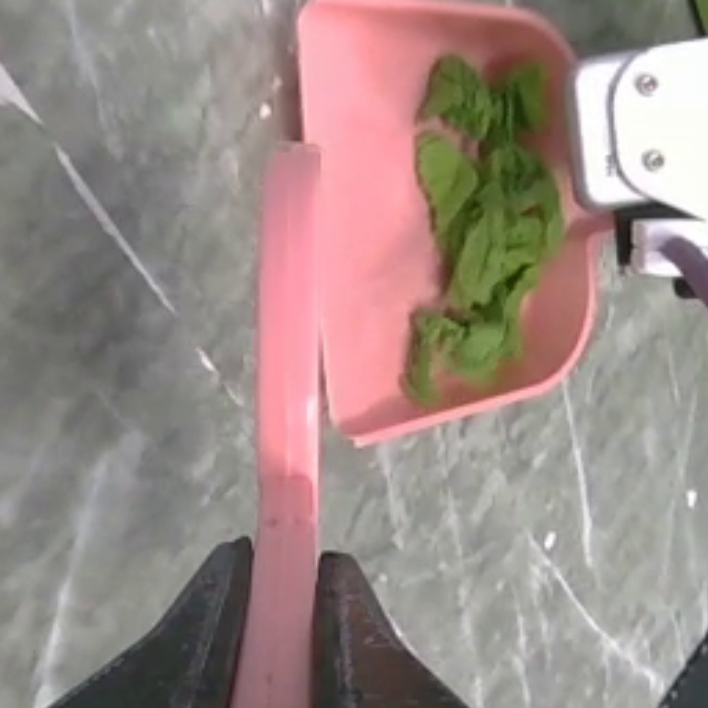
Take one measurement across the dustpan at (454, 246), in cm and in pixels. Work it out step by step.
True span ≈ 14.7 cm
Edges: (434, 0), (468, 414)
Span in pixels = √((468 - 434)² + (414 - 0)²) = 415 px
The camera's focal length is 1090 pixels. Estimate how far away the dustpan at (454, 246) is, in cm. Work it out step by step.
Depth = focal length · true span / span in pixels = 1090 · 14.7 / 415 = 38.6 cm
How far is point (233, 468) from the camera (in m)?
0.371
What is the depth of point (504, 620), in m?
0.468
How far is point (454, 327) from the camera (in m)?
0.405
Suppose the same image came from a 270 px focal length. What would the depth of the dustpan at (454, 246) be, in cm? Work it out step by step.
Depth = focal length · true span / span in pixels = 270 · 14.7 / 415 = 9.6 cm
